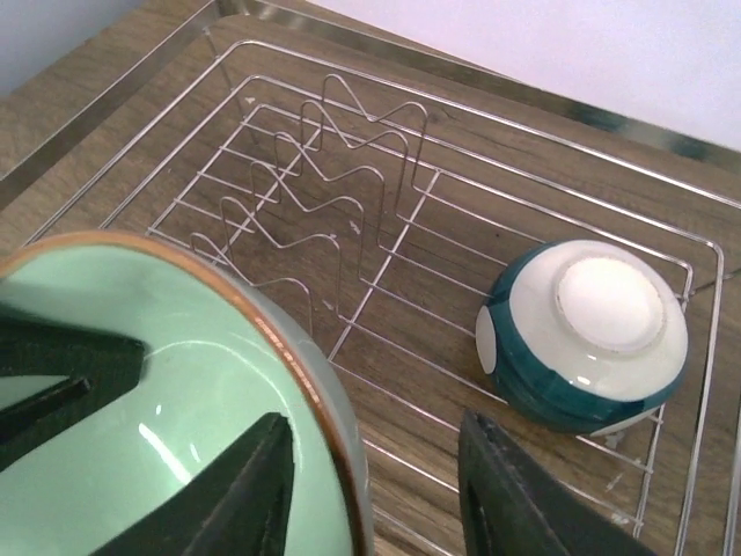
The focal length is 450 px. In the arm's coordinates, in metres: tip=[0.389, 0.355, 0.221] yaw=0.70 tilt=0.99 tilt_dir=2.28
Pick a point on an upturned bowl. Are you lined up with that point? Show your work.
Upturned bowl: pixel (585, 336)
Going straight down, the gripper lands at: (377, 513)
Gap right in the picture ≈ 0.103 m
Gap up in the picture ≈ 0.073 m
Picture right, in the arm's axes = (cos(yaw), sin(yaw)) = (cos(0.70), sin(0.70)) = (0.765, 0.644)
Picture up, in the arm's axes = (-sin(yaw), cos(yaw)) = (-0.644, 0.765)
Move = gap right * picture right + gap up * picture up = 0.103 * (0.765, 0.644) + 0.073 * (-0.644, 0.765) = (0.032, 0.122) m
New position = tip + move = (0.389, 0.355) + (0.032, 0.122) = (0.421, 0.477) m
Distance to move = sqrt(0.032^2 + 0.122^2) = 0.126 m
Lined up (within 0.02 m)? 0.126 >= 0.02, so no
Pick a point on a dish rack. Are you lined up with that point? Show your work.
Dish rack: pixel (347, 127)
Going straight down, the gripper lands at: (377, 513)
Gap right in the picture ≈ -0.028 m
Gap up in the picture ≈ 0.318 m
Picture right, in the arm's axes = (cos(yaw), sin(yaw)) = (cos(0.70), sin(0.70)) = (0.765, 0.644)
Picture up, in the arm's axes = (-sin(yaw), cos(yaw)) = (-0.644, 0.765)
Move = gap right * picture right + gap up * picture up = -0.028 * (0.765, 0.644) + 0.318 * (-0.644, 0.765) = (-0.226, 0.225) m
New position = tip + move = (0.389, 0.355) + (-0.226, 0.225) = (0.163, 0.580) m
Distance to move = sqrt((-0.226)^2 + 0.225^2) = 0.319 m
Lined up (within 0.02 m)? 0.319 >= 0.02, so no
